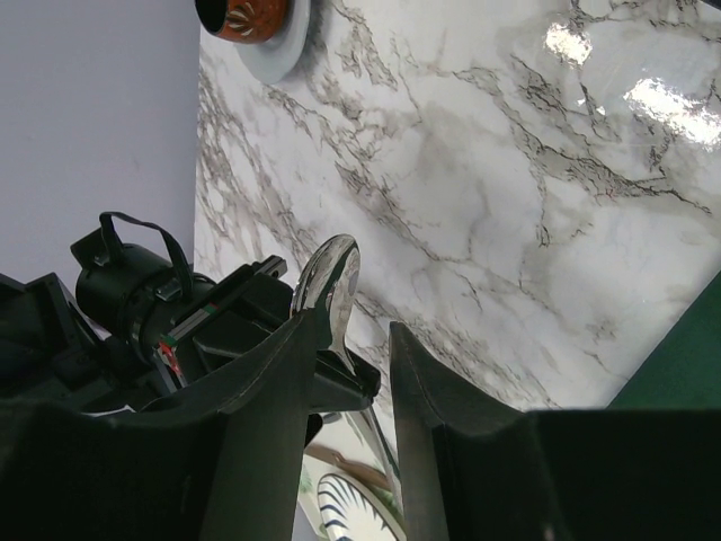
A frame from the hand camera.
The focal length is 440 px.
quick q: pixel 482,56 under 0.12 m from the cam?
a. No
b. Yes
a.

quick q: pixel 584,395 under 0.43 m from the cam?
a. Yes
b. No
a.

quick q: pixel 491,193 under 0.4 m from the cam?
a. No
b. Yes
b.

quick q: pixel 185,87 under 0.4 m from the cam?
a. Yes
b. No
b.

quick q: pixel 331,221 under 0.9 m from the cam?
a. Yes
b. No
a.

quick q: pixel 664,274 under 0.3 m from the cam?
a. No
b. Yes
b.

